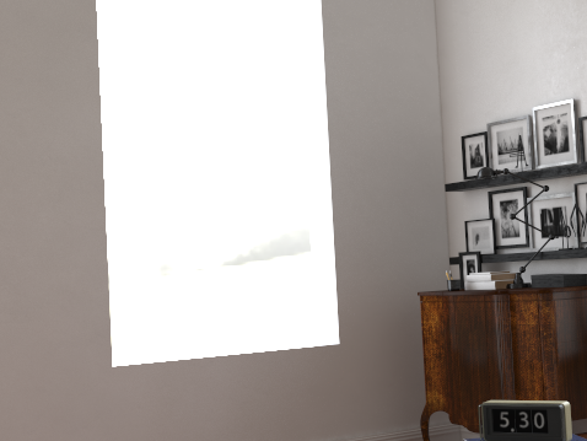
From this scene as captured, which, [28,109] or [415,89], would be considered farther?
[415,89]

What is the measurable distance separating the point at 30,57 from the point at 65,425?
215 centimetres

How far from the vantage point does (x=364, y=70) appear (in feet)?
25.2

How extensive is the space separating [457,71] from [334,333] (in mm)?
2101

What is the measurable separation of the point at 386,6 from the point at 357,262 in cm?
186

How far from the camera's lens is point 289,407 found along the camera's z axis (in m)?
7.17

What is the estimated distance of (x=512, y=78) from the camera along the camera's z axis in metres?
7.36

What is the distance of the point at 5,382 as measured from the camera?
6216 mm

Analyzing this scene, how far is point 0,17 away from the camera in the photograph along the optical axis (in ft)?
20.8

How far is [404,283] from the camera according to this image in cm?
774

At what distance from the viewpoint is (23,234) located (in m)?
6.33

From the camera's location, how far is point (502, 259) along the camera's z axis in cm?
723

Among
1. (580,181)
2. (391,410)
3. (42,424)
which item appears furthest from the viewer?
(391,410)

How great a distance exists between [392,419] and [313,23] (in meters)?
2.82

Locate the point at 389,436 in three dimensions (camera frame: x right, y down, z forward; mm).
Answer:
(673, 1505, 7556)

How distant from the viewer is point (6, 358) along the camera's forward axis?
623 cm

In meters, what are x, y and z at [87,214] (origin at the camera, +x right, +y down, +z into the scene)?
(-1.22, -0.04, 6.54)

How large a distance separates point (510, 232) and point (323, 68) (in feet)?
5.61

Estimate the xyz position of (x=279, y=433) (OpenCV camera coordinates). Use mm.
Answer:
(-90, 1386, 7116)

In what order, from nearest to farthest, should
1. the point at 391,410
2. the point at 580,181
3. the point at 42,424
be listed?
the point at 42,424 → the point at 580,181 → the point at 391,410

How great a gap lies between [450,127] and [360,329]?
165 centimetres

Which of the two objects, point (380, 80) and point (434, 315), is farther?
point (380, 80)

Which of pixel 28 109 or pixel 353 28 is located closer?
pixel 28 109
